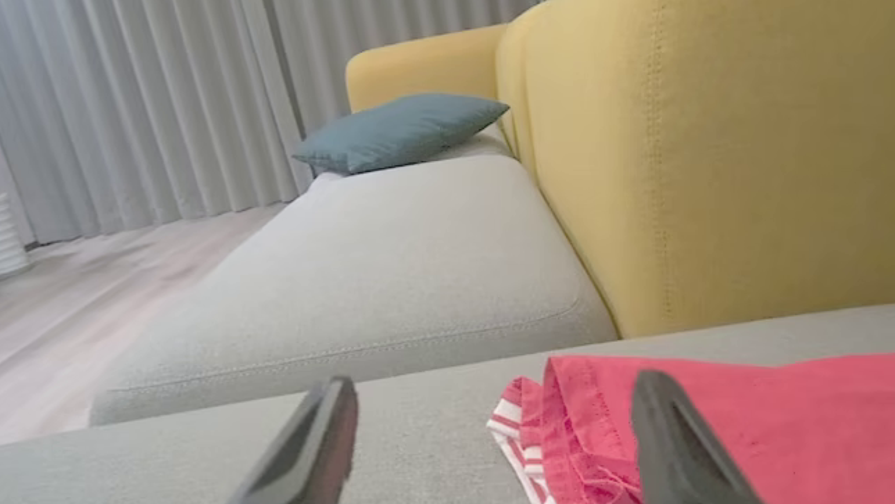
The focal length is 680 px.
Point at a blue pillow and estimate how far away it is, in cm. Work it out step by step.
Pixel: (394, 135)
Opposite edges: (306, 164), (495, 101)
Size in the image = sqrt((495 - 306)**2 + (164 - 101)**2) = 199 px
Real size ~ 54.3 cm
Depth = focal length * real size / size in the image = 680 * 54.3 / 199 = 185.5 cm
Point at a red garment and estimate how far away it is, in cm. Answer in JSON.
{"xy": [894, 457], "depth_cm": 26.2}
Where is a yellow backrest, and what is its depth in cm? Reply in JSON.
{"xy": [752, 82], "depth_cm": 53.1}
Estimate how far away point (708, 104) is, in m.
0.539
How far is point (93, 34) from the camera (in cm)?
350.4
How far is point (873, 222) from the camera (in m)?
0.571
